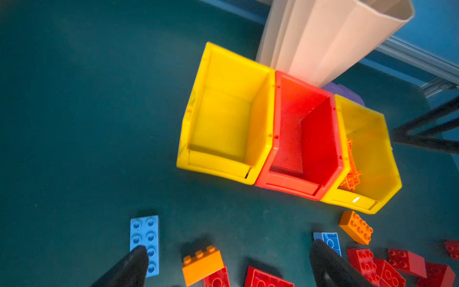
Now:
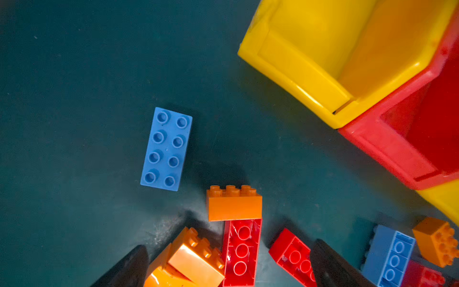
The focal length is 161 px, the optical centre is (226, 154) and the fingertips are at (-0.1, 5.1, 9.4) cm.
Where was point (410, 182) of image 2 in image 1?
[311, 197]
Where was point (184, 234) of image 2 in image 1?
out of view
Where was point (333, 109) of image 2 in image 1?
[244, 176]
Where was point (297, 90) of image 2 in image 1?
[219, 174]
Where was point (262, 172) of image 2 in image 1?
[218, 230]
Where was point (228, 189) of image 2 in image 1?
[196, 255]
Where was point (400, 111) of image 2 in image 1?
[292, 154]
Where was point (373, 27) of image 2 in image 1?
[251, 121]
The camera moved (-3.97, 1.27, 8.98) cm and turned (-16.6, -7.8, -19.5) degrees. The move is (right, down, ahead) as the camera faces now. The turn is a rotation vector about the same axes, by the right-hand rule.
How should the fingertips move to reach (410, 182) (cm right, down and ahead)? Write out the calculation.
In image 1: (311, 197)
Lens distortion: small
With the camera's turn undone = (311, 197) rotated by (16.6, 7.8, 19.5) degrees = (322, 181)
Shift in x = 322 − 410 = -88 px
Pixels from centre = 322 − 226 = 96 px
Depth = (focal length × move right − pixels from centre × move ahead) ÷ shift = (161 × (-3.97) − 96 × 8.98) ÷ (-88) = (-639.17 − 862.08) ÷ (-88) = -1501.25 ÷ (-88) = 17.1 cm
Right of the camera ≈ 19.6 cm
Down from the camera ≈ 2.7 cm
From the fingertips = (right, down, depth) − fingertips = (19.6, 2.7, 17.1) − (-0.1, 5.1, 9.4) = (19.7, -2.4, 7.7) cm
Between the fingers? no
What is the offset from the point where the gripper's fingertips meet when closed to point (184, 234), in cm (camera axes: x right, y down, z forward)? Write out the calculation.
In image 1: out of view, so can't triangulate
Estimated depth ≈ 14.9 cm
Right of the camera ≈ -3.9 cm
Down from the camera ≈ 6.9 cm
From the fingertips = (right, down, depth) − fingertips = (-3.9, 6.9, 14.9) − (-0.1, 5.1, 9.4) = (-3.8, 1.8, 5.5) cm
Between the fingers? no
